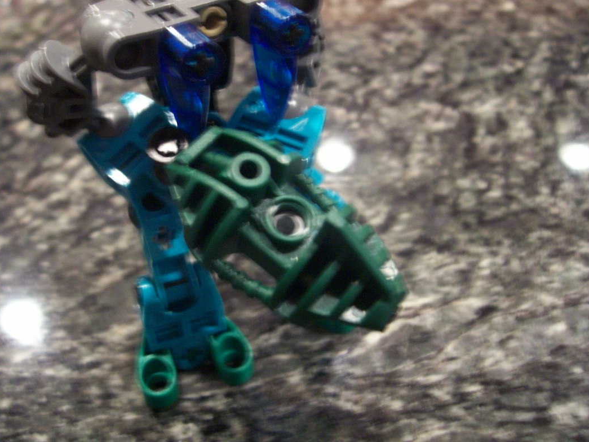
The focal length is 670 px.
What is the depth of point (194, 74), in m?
0.11
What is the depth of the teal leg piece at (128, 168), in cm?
12.8
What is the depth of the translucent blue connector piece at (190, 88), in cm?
11.6
